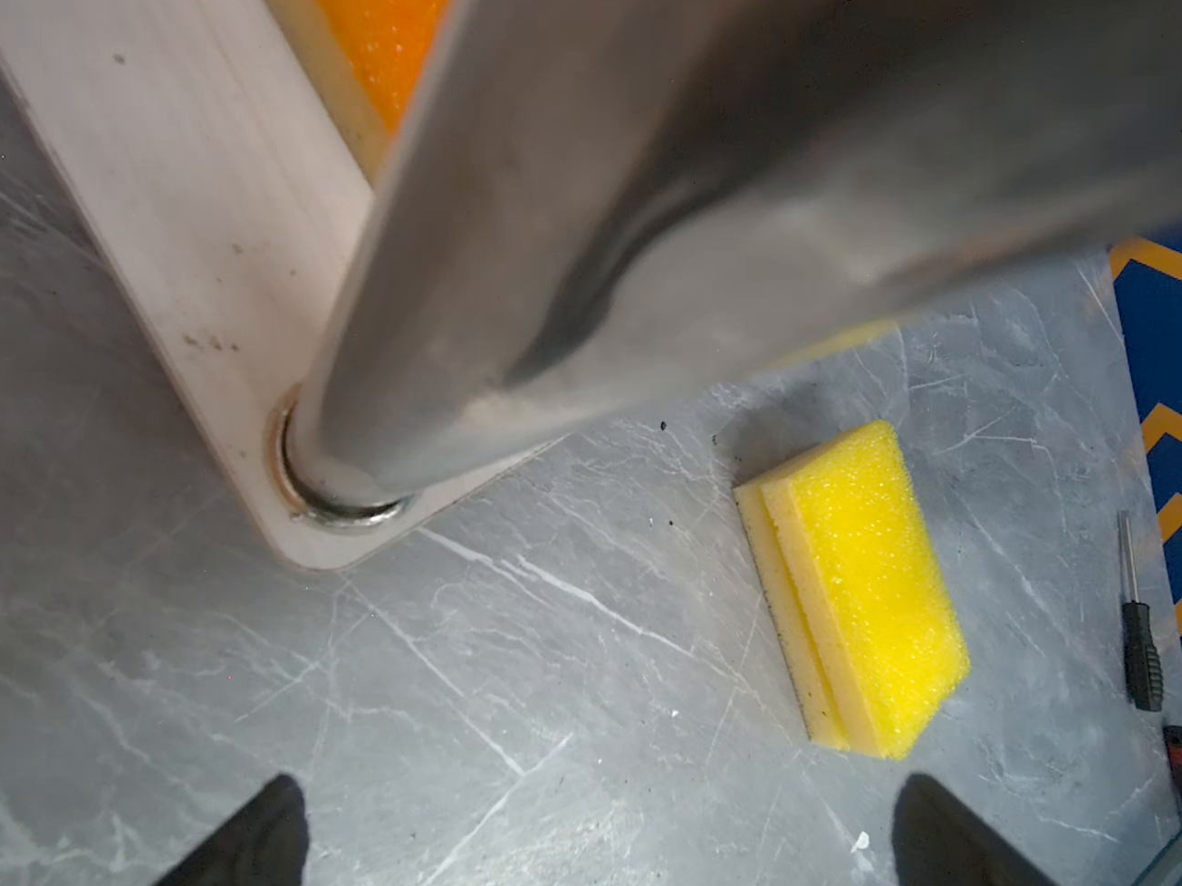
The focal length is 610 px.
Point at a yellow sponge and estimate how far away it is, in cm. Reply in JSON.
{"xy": [845, 556], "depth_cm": 24.6}
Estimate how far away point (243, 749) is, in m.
0.164
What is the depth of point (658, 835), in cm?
23.0
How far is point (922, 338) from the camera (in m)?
0.379
